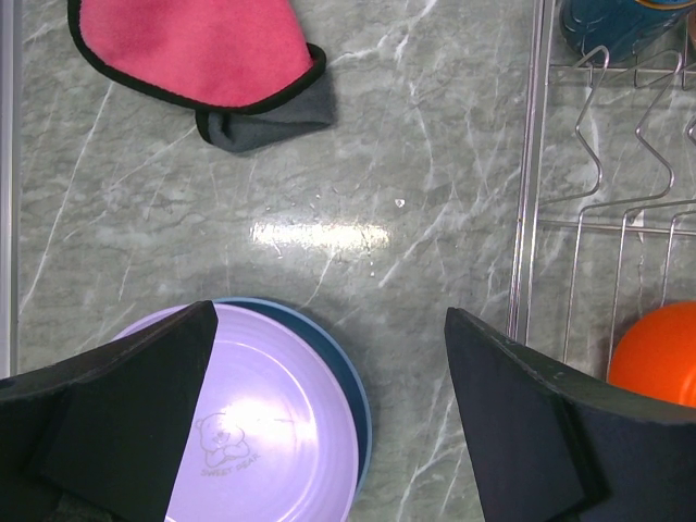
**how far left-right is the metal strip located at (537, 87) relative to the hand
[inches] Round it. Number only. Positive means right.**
6

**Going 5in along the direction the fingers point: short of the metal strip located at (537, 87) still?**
yes

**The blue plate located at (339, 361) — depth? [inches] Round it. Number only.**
12

